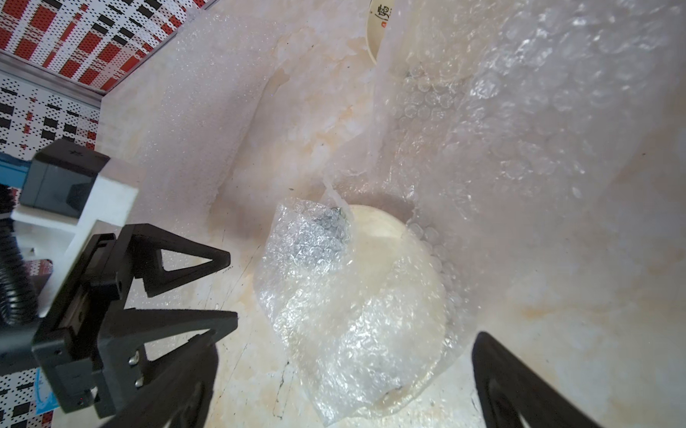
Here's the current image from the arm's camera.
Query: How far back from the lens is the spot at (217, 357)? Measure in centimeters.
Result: 10.1
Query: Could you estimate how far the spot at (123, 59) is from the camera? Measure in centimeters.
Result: 59.8
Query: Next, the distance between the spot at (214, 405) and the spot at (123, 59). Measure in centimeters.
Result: 73.5
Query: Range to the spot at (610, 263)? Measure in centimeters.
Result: 15.8
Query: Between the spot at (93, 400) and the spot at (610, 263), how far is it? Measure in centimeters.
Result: 33.1
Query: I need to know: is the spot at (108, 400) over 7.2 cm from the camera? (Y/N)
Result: Y
